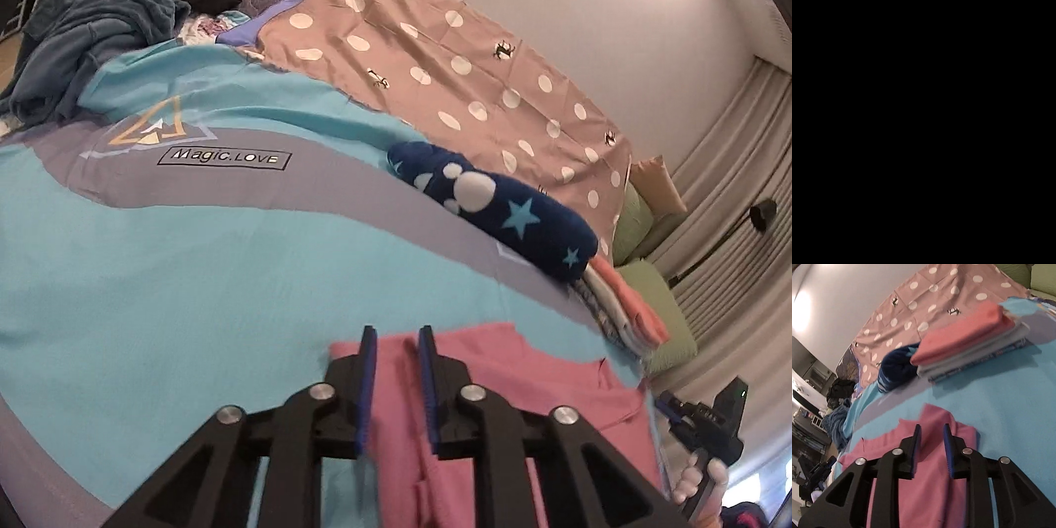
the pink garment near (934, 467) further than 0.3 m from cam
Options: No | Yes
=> No
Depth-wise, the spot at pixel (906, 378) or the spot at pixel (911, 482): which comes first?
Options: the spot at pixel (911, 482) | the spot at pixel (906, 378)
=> the spot at pixel (911, 482)
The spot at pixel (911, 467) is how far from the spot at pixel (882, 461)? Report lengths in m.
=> 0.019 m
